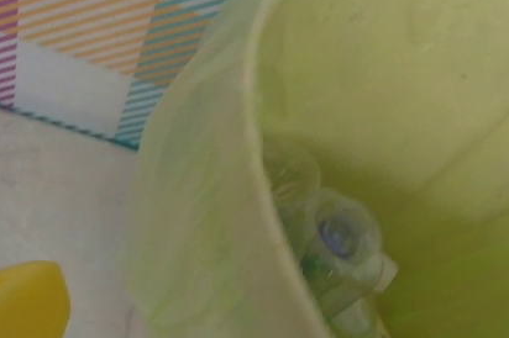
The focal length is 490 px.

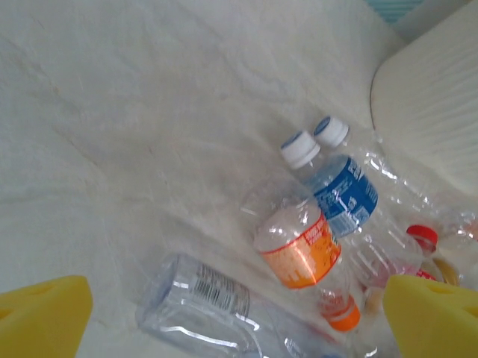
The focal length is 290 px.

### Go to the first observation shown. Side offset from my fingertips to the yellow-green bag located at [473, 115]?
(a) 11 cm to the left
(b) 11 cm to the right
b

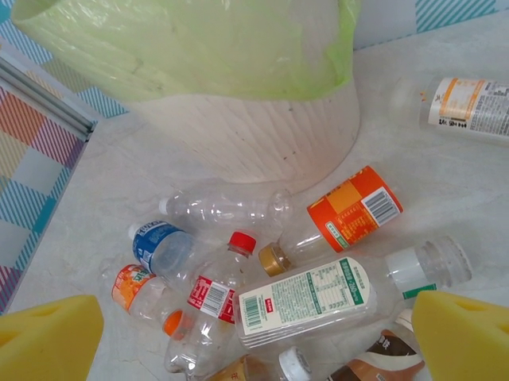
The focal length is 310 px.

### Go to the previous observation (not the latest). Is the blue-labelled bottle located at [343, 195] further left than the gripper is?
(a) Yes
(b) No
b

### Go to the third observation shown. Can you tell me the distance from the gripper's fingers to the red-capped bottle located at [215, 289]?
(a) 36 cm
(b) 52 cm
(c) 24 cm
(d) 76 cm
c

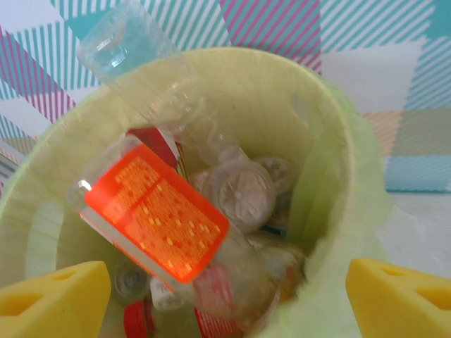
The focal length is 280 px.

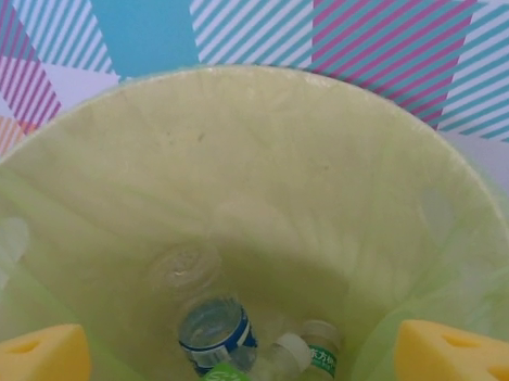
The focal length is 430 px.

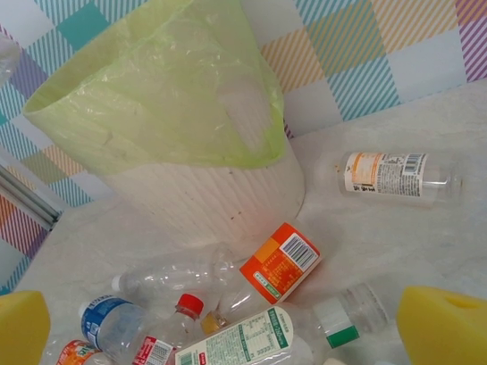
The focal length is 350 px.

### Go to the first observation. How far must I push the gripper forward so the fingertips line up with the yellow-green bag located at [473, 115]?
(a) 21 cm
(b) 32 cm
a

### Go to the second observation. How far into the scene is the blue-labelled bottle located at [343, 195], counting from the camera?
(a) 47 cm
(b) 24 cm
b

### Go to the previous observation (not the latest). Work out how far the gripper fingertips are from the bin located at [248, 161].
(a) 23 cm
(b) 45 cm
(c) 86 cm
a

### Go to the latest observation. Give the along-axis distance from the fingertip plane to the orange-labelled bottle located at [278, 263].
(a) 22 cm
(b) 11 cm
a

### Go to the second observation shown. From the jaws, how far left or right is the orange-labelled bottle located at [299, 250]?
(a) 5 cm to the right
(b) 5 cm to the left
a

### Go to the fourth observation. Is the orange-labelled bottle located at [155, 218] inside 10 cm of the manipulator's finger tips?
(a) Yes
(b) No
a

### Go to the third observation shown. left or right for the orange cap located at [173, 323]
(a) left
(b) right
a

